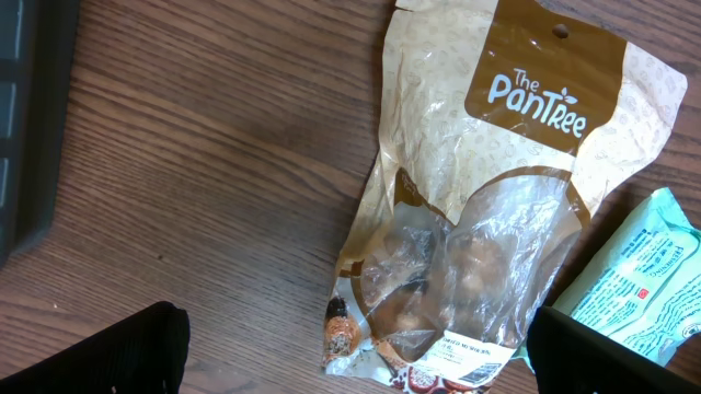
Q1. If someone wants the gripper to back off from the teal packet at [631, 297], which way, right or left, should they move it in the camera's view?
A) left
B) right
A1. A

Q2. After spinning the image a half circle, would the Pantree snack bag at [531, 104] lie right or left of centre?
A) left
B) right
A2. A

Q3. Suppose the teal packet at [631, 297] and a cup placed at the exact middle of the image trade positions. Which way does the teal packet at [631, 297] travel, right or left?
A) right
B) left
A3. B

